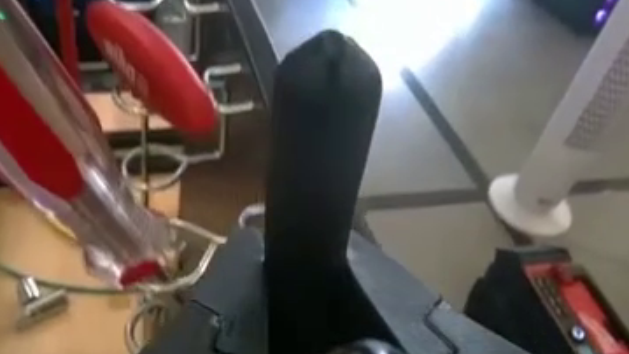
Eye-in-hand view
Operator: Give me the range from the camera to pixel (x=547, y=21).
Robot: 3304 millimeters, roughly.
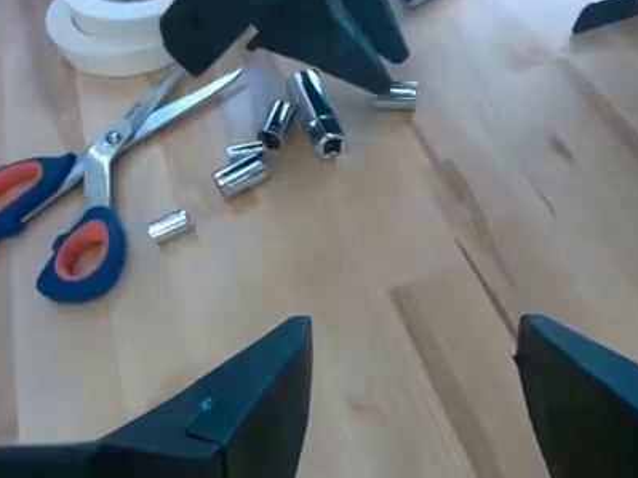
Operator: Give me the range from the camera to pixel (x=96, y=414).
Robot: 247 millimeters, roughly.
